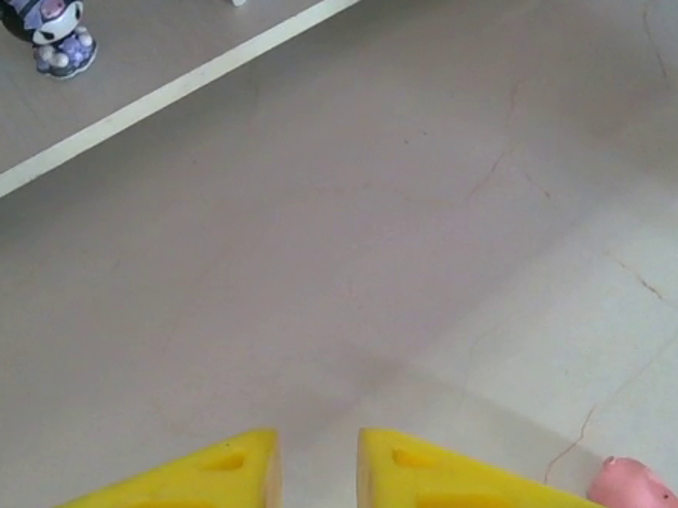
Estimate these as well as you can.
| depth reading for the spot at (634, 89) (inches) | 15.5 |
| range to the spot at (176, 279) (inches) | 12.8 |
| range the spot at (348, 45) to the spot at (634, 89) (inches) | 7.4 |
| camera range to the spot at (541, 116) (inches) | 15.0 |
| foreground pick, the spot at (64, 272) vs the spot at (348, 45) | spot at (64, 272) |
| camera depth of the spot at (74, 99) (inches) | 11.5 |
| the spot at (387, 142) z-depth (inches) | 14.5 |
